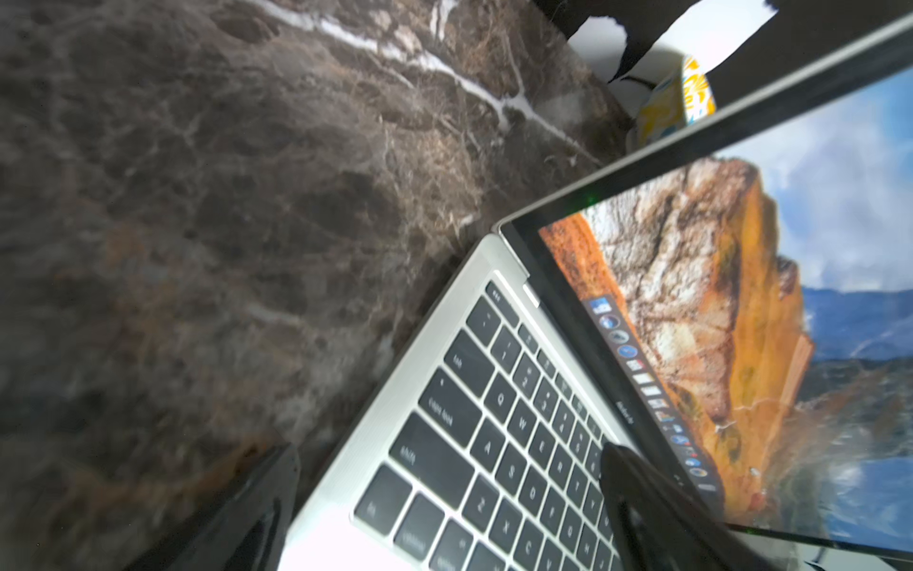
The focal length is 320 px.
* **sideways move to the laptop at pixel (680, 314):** 11 cm right
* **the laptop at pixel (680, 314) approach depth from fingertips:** 6 cm
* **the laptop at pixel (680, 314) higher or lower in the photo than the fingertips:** higher
